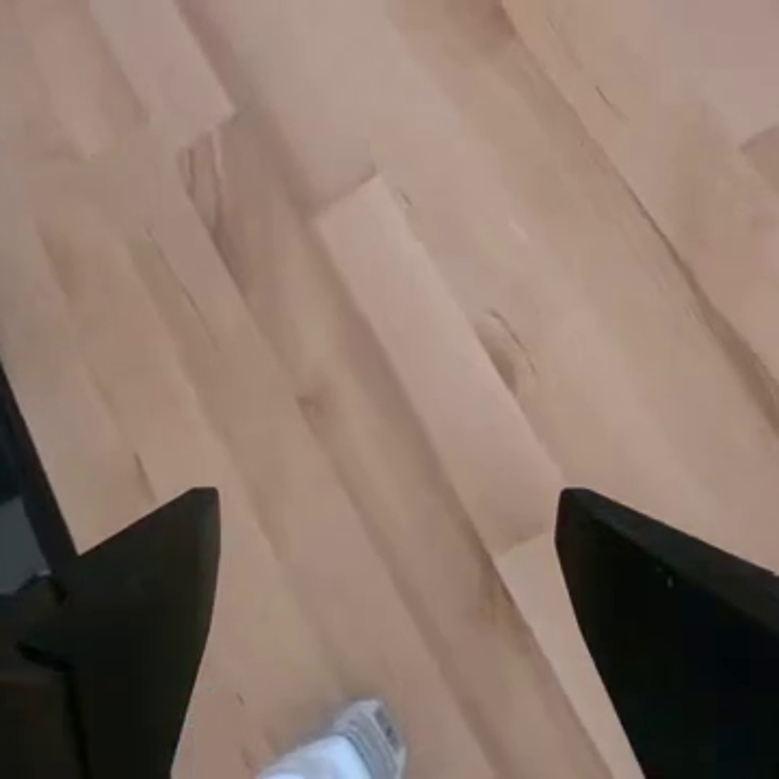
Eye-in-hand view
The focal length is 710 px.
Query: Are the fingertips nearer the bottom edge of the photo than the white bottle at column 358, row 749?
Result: no
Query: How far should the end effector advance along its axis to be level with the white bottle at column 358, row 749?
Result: approximately 115 millimeters
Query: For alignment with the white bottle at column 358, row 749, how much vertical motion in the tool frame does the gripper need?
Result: 175 millimeters down
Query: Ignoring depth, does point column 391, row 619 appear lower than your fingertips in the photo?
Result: yes
